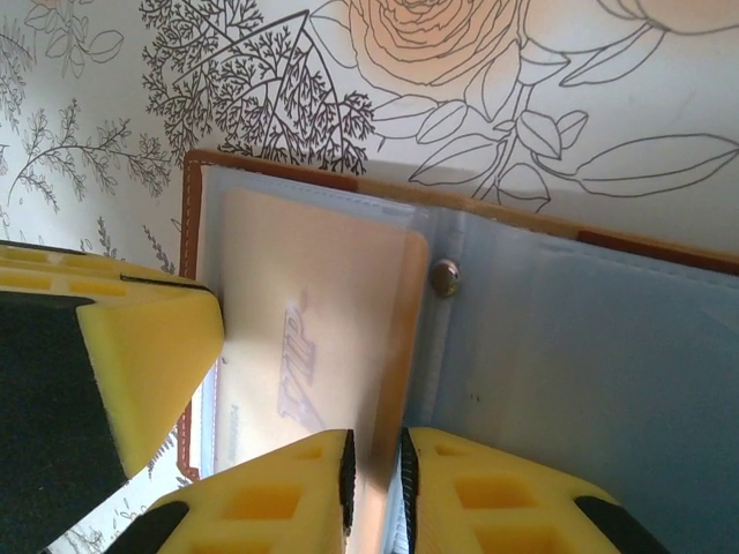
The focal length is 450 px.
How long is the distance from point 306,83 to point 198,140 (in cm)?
4.1

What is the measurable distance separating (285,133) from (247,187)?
0.051ft

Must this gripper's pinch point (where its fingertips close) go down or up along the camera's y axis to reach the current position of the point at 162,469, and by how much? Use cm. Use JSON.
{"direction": "down", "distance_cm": 3.8}

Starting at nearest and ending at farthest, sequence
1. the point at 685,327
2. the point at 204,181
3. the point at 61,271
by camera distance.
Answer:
the point at 685,327 < the point at 61,271 < the point at 204,181

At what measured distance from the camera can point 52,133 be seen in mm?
166

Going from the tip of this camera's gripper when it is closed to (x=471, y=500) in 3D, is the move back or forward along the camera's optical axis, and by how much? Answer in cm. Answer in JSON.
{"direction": "back", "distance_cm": 2.2}

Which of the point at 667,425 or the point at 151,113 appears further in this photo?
the point at 151,113

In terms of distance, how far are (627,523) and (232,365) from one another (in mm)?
93

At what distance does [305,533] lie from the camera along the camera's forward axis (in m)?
0.056

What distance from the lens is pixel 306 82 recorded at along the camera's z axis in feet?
0.318

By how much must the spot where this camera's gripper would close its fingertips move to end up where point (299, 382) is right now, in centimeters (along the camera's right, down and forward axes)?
(-1.8, -1.2, 0.7)

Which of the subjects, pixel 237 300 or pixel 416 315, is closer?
pixel 416 315

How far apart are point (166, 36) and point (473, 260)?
0.342 feet

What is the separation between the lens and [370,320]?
3.36 inches

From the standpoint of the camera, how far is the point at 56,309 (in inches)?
2.84

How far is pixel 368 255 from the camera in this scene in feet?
0.273

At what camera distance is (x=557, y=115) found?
0.233 feet

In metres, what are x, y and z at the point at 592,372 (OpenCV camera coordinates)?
(0.033, 0.014, 0.067)

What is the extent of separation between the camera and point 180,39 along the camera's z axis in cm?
11.7

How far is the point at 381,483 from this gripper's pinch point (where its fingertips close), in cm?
0.7

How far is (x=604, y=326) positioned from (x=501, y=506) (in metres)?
0.033

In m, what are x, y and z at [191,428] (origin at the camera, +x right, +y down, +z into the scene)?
(-0.059, 0.050, 0.146)

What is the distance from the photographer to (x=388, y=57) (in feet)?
0.279

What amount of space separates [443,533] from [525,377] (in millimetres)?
28

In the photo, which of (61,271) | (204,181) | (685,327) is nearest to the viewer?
(685,327)

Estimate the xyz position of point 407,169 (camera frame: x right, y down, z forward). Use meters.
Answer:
(0.007, -0.021, 0.088)

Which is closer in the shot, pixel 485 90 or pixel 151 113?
pixel 485 90
